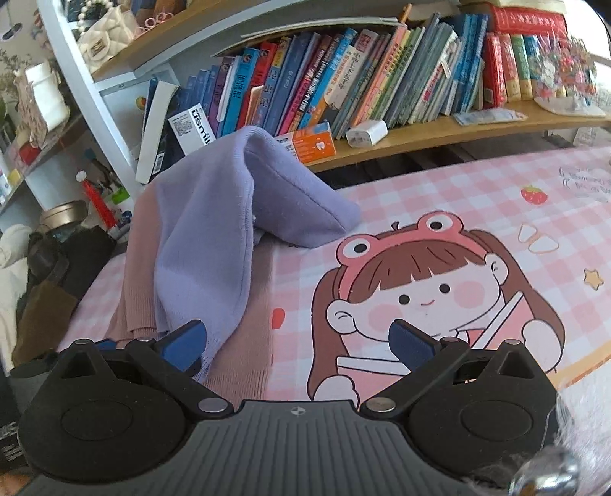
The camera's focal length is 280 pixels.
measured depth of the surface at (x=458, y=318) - 19 centimeters
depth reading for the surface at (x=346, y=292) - 25 centimeters
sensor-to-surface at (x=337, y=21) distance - 29 centimeters
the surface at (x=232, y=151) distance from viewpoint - 22 centimeters
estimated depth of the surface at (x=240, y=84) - 39 centimeters
